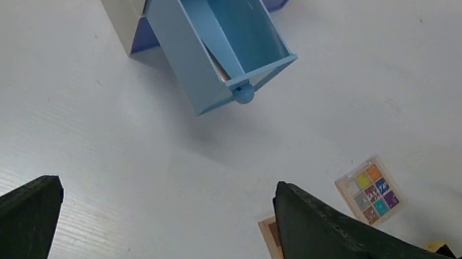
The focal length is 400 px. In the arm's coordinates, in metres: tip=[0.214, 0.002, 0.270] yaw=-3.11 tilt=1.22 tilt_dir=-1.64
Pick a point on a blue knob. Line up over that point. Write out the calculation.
Blue knob: pixel (243, 94)
Going straight down, the gripper lands at: (104, 243)
Offset right in the picture ~ 0.099 m
Offset up in the picture ~ 0.116 m
Picture right, in the arm's axes = (cos(yaw), sin(yaw)) = (cos(-3.11), sin(-3.11)) = (-1.000, -0.032)
Picture up, in the arm's axes = (-sin(yaw), cos(yaw)) = (0.032, -1.000)
Move = offset right * picture right + offset up * picture up = 0.099 * (-1.000, -0.032) + 0.116 * (0.032, -1.000) = (-0.095, -0.119) m
New position = tip + move = (0.214, 0.002) + (-0.095, -0.119) = (0.119, -0.117) m
Distance to move = sqrt((-0.095)**2 + (-0.119)**2) = 0.152 m
Lined up before the move (within 0.02 m)? 0.152 >= 0.02, so no
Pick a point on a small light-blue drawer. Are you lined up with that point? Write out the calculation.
Small light-blue drawer: pixel (223, 45)
Going straight down, the gripper lands at: (104, 243)
Offset right in the picture ~ 0.093 m
Offset up in the picture ~ 0.181 m
Picture right, in the arm's axes = (cos(yaw), sin(yaw)) = (cos(-3.11), sin(-3.11)) = (-1.000, -0.032)
Picture up, in the arm's axes = (-sin(yaw), cos(yaw)) = (0.032, -1.000)
Move = offset right * picture right + offset up * picture up = 0.093 * (-1.000, -0.032) + 0.181 * (0.032, -1.000) = (-0.087, -0.184) m
New position = tip + move = (0.214, 0.002) + (-0.087, -0.184) = (0.127, -0.182) m
Distance to move = sqrt((-0.087)**2 + (-0.184)**2) = 0.204 m
Lined up (within 0.02 m)? 0.204 >= 0.02, so no
